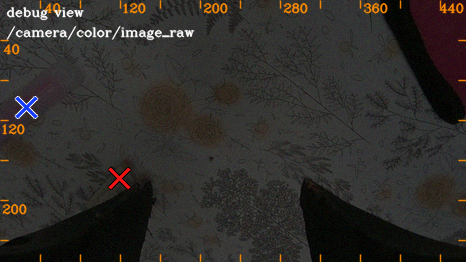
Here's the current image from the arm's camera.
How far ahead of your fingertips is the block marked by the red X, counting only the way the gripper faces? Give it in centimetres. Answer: About 6.9 centimetres along the axis.
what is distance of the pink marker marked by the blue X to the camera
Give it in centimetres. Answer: I'd say 24.9 centimetres.
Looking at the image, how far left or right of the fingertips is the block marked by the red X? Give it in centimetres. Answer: 9.5 centimetres to the left to line up with the block marked by the red X.
